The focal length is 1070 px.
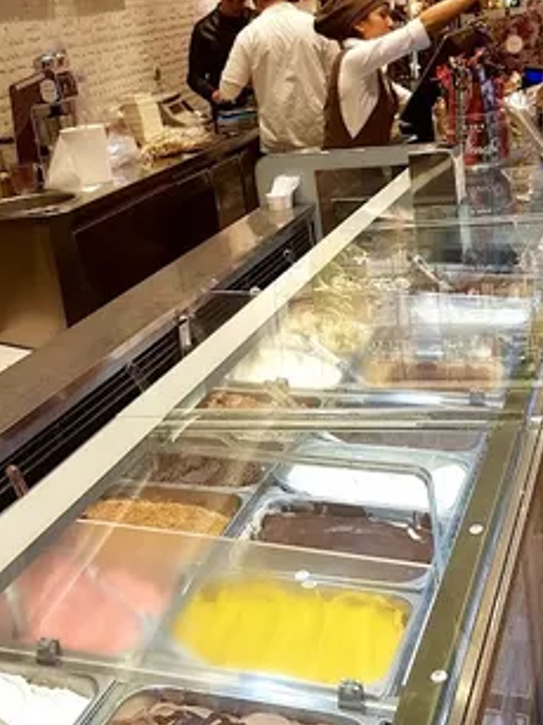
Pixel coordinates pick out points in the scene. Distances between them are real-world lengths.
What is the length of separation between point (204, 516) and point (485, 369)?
1.81ft

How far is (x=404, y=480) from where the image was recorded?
5.14 feet

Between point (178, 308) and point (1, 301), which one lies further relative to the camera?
point (1, 301)

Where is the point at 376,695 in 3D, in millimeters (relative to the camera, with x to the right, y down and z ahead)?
(112, 354, 1169)

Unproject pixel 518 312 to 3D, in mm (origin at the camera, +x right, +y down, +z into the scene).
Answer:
(458, -93, 1978)

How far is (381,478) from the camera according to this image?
1.60 meters

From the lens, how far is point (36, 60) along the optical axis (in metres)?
5.40

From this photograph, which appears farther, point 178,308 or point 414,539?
point 178,308

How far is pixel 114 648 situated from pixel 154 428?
1.33 feet

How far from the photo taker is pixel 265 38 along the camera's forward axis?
5262mm

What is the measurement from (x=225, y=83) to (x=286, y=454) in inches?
168

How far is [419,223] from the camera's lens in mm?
2573

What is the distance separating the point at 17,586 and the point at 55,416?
50 cm

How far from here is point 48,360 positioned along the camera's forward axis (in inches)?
75.7

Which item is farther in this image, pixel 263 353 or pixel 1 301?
pixel 1 301

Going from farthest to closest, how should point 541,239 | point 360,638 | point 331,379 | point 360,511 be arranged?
point 541,239
point 331,379
point 360,511
point 360,638

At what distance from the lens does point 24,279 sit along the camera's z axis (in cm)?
439

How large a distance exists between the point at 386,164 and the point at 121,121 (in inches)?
130

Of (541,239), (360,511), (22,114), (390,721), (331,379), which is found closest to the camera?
(390,721)

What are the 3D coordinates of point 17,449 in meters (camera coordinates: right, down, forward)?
(-0.39, 0.13, 1.67)

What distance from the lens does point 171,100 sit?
652cm

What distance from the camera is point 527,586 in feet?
4.54

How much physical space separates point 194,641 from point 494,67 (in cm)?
252
